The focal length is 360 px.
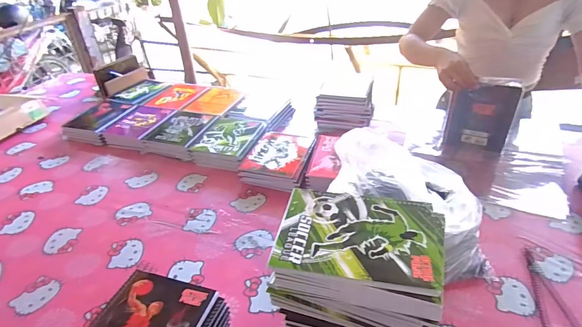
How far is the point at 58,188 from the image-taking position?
97.4cm

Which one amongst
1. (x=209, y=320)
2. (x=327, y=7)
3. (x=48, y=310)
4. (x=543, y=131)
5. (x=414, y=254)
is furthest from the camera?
(x=327, y=7)

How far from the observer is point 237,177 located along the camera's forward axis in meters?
0.943

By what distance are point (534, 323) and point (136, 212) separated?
832mm

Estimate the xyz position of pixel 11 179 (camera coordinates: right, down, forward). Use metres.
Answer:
(-0.789, 0.044, 1.024)

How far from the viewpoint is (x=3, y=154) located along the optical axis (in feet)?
3.686

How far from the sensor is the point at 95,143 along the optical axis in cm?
115.1

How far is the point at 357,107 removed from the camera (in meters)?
1.115

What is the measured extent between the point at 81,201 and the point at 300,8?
4.768 feet

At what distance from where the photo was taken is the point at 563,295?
0.639 meters

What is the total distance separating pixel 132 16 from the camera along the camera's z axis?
2213 mm

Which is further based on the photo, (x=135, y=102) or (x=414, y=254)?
(x=135, y=102)

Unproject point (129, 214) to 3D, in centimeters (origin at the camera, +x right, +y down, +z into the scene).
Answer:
(-38.6, 12.3, 86.9)

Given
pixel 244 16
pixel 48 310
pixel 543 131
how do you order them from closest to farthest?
pixel 48 310
pixel 543 131
pixel 244 16

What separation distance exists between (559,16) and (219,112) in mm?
1061

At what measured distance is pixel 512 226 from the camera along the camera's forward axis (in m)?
0.778

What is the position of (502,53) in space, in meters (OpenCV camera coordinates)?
(0.651, -0.340, 1.117)

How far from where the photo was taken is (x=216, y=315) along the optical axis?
0.530m

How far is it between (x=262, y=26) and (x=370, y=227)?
1813 mm

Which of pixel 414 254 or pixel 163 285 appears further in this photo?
pixel 163 285

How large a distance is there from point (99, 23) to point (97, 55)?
0.204m

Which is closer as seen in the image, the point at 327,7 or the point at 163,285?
the point at 163,285

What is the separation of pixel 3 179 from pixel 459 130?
1297mm
